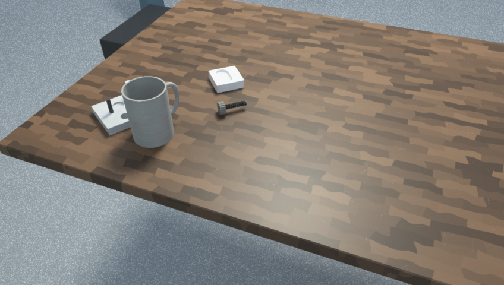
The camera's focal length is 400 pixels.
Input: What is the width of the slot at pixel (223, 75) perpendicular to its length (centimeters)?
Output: 3.1
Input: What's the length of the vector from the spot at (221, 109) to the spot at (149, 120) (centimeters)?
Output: 16.7
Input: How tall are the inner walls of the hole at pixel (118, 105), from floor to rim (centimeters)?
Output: 0.5
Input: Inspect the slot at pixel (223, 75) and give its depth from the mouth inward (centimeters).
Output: 0.6
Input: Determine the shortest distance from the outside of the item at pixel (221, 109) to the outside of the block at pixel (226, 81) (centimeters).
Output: 6.3
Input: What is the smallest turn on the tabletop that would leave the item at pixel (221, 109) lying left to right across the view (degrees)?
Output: 20
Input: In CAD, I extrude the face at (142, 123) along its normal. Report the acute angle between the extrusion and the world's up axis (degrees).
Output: 90
